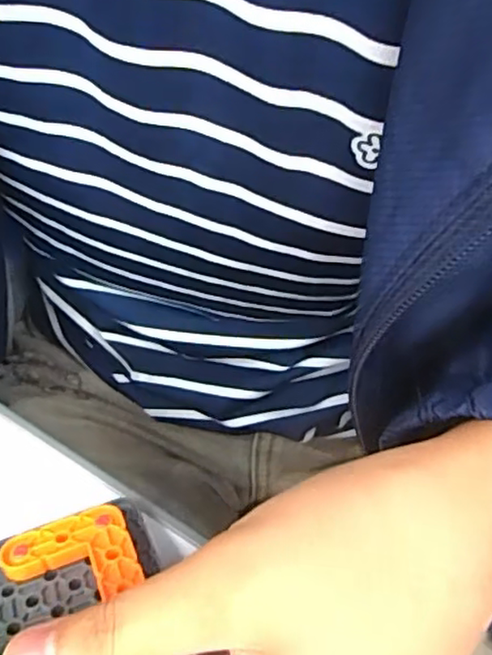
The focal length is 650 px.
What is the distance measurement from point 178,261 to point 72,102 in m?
0.074

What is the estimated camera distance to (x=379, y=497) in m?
0.147

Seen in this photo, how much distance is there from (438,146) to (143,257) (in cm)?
15.5

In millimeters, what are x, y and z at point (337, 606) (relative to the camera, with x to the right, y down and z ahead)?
(18, 57, 135)

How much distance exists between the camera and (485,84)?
0.117 m

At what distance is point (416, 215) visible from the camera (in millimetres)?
134

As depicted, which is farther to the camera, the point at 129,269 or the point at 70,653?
the point at 129,269

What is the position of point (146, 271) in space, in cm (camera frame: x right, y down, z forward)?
(-4.2, -2.3, 27.1)

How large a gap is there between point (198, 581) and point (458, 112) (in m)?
0.110

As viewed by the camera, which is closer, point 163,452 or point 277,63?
point 277,63

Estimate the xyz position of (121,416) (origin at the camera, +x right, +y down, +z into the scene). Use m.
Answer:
(-0.076, 0.054, 0.392)

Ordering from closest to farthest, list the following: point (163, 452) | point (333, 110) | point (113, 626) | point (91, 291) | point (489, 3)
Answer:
point (489, 3), point (113, 626), point (333, 110), point (91, 291), point (163, 452)

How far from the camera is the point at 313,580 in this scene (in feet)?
0.452

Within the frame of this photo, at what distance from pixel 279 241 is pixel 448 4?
102mm

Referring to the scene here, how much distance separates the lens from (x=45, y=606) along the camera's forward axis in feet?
0.598

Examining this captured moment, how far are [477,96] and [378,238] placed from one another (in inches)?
1.48

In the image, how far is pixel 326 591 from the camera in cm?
13.6

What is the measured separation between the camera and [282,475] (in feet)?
1.261

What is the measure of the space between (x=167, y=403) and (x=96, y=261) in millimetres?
102

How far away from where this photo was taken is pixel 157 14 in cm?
16.9

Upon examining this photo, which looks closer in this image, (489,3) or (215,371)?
(489,3)

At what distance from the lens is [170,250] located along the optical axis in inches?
9.71

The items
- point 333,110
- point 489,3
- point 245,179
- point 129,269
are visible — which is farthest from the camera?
point 129,269
